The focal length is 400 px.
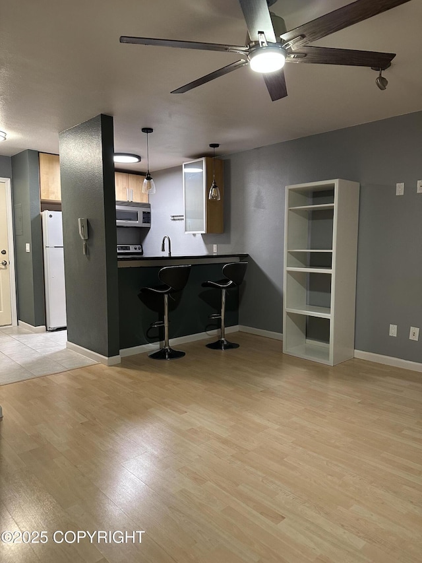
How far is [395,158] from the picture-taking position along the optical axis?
12.4 feet

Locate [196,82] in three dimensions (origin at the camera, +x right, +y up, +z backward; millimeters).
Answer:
(-78, 1100, -2209)

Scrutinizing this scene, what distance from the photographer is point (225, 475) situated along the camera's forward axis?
2.09 m

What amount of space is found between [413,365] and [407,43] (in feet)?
8.89

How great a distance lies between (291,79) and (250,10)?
1.44 metres

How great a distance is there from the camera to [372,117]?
12.3ft

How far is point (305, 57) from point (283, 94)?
1.15 feet

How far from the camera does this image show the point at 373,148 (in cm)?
393

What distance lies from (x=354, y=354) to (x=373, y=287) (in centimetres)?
74

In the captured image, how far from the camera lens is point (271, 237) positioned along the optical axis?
16.3 ft

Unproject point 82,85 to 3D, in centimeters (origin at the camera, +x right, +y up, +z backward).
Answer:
(-96, 146, -298)

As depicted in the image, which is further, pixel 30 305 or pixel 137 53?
pixel 30 305

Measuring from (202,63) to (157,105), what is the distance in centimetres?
91

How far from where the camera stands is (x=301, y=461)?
2.22 m

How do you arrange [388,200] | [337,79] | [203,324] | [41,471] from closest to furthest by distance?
[41,471] < [337,79] < [388,200] < [203,324]

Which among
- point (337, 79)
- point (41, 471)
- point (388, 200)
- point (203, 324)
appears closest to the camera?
point (41, 471)

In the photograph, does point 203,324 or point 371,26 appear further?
point 203,324

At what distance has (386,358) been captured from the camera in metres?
3.94

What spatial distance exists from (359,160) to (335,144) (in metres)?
0.34

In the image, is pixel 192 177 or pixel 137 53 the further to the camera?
pixel 192 177

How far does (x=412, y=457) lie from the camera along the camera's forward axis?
225 cm

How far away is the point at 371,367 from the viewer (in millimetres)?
3867

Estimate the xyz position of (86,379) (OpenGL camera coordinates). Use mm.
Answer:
(-1102, -871, -3545)
